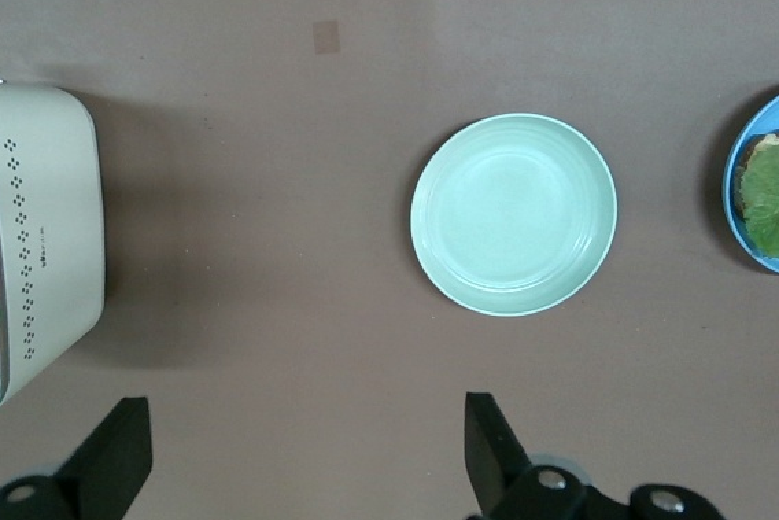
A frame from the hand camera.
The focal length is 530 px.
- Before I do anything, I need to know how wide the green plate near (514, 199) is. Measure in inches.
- 7.7 inches
